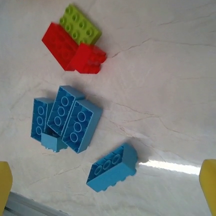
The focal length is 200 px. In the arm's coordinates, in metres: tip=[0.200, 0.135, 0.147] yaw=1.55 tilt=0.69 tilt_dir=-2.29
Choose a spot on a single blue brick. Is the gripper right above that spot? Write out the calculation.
Single blue brick: pixel (112, 167)
Where the gripper would land: (173, 124)
Offset right in the picture: about -0.057 m
Offset up in the picture: about -0.046 m
Picture right, in the arm's axes = (cos(yaw), sin(yaw)) = (cos(1.55), sin(1.55)) = (0.021, 1.000)
Picture up, in the arm's axes = (-sin(yaw), cos(yaw)) = (-1.000, 0.021)
Move = offset right * picture right + offset up * picture up = -0.057 * (0.021, 1.000) + (-0.046) * (-1.000, 0.021) = (0.045, -0.058) m
Goal = tip + move = (0.200, 0.135) + (0.045, -0.058) = (0.245, 0.077) m
Length of the move = sqrt(0.045^2 + (-0.058)^2) = 0.073 m
Lined up (within 0.02 m)? 0.073 >= 0.02, so no
